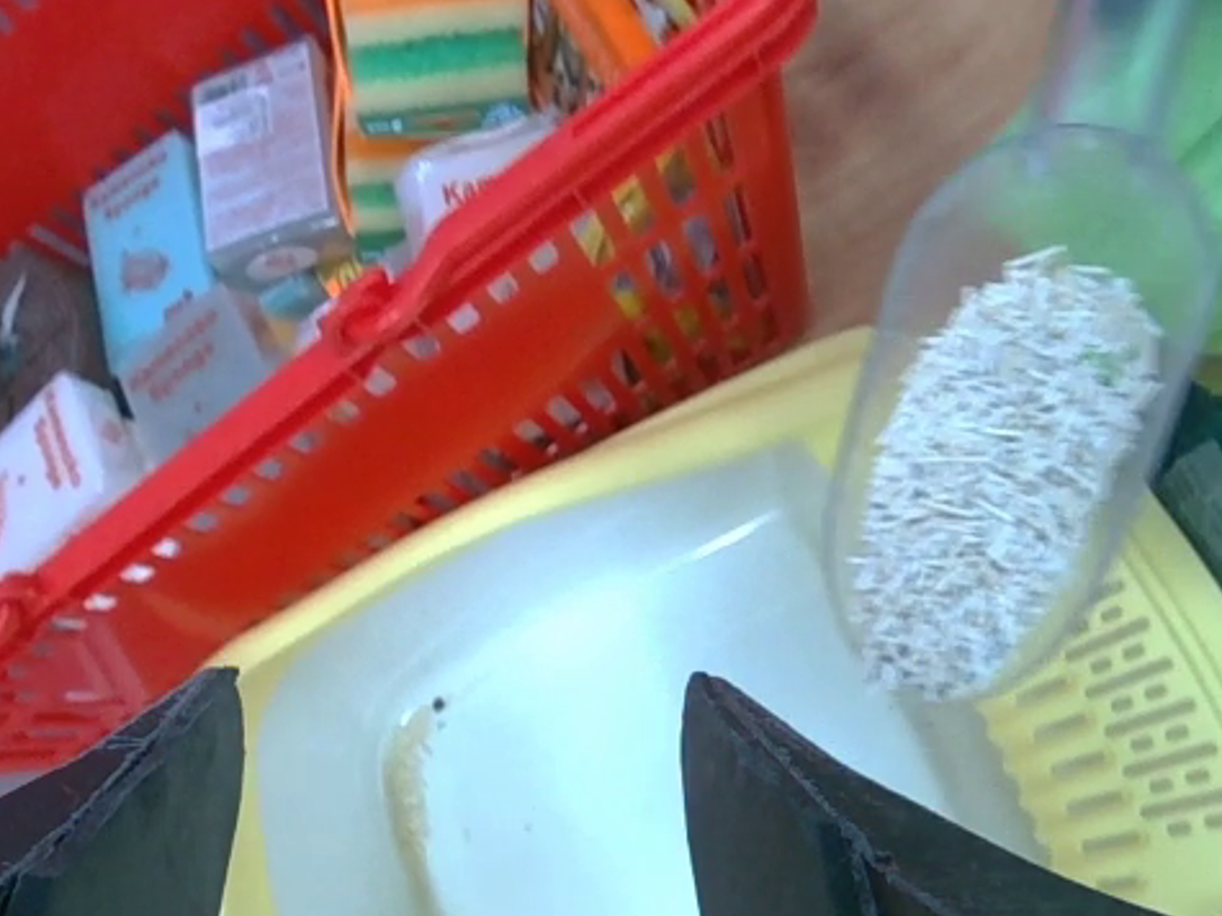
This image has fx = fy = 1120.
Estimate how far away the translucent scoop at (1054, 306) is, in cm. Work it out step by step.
True size ≈ 5.9 cm
Edge pixels: (899, 255), (1197, 354)
Size in pixels = √((1197 − 899)² + (354 − 255)²) = 314 px
Distance from the camera = focal length × true size / size in pixels = 1120 × 5.9 / 314 = 21.0 cm
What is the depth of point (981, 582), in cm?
22.6
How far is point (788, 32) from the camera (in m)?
0.278
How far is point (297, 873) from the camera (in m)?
0.476
